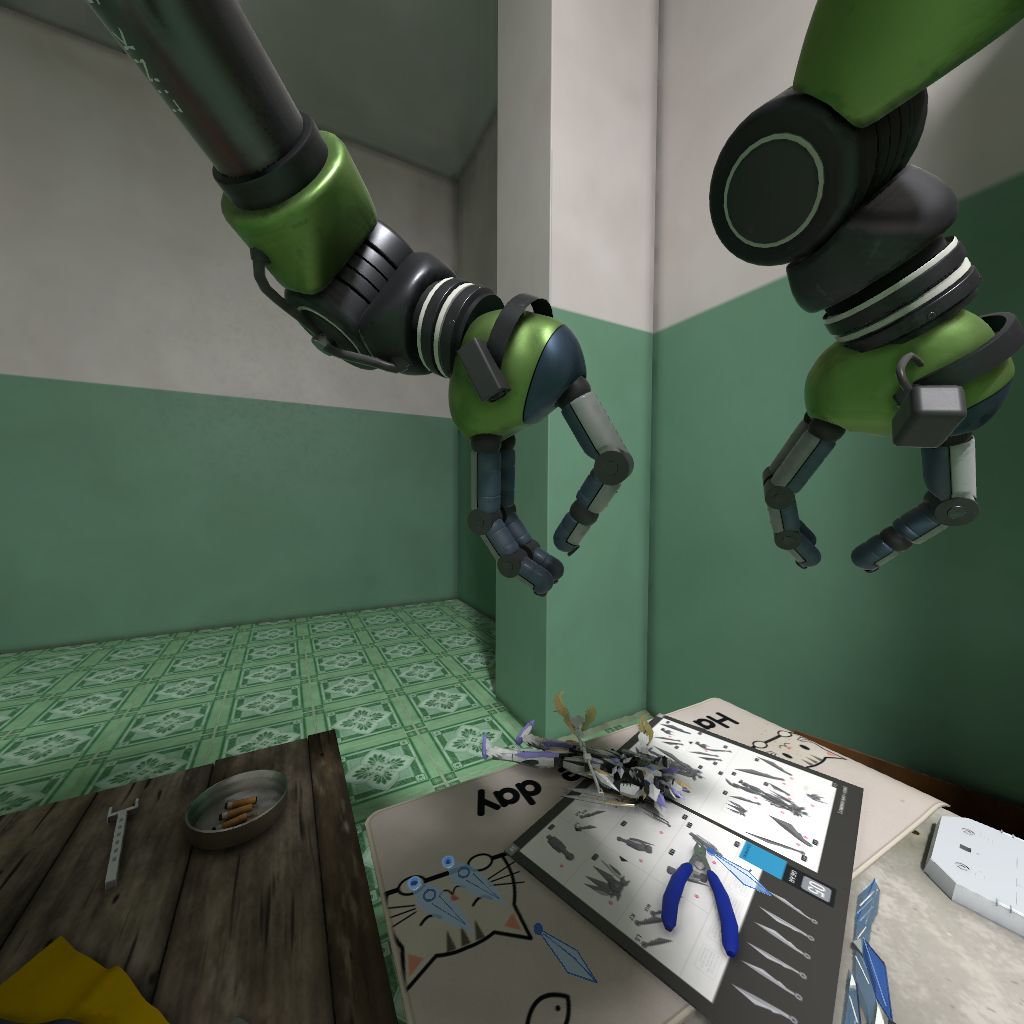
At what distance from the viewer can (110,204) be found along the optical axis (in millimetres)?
1831

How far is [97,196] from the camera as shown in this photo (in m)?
1.81

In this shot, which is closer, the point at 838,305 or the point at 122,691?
the point at 838,305

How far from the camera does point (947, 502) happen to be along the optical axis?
0.25 m

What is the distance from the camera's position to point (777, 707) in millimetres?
941

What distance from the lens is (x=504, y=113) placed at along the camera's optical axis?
1.26 m

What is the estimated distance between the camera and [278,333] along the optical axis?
7.062 feet

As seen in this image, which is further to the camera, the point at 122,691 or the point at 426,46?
the point at 426,46

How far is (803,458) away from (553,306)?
943mm

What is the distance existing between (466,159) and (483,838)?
308.9cm

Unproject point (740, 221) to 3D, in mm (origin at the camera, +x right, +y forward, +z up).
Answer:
(124, 226, 157)

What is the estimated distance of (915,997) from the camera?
31.4cm

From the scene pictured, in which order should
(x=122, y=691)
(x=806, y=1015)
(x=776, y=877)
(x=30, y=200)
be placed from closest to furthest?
1. (x=806, y=1015)
2. (x=776, y=877)
3. (x=122, y=691)
4. (x=30, y=200)

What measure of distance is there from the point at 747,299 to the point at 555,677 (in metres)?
1.05

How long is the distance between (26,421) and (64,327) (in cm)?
42.7

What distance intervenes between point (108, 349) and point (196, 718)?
5.548ft

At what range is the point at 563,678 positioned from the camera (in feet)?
3.69

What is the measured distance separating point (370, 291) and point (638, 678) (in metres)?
1.28

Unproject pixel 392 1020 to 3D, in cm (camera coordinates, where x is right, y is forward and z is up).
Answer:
(-8.6, 29.9, -36.4)

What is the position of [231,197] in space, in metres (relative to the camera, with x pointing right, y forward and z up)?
(-0.142, 0.212, 0.160)

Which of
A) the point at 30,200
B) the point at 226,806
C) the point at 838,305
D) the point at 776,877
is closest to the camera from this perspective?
the point at 838,305

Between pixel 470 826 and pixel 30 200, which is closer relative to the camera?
pixel 470 826

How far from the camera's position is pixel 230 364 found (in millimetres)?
2060
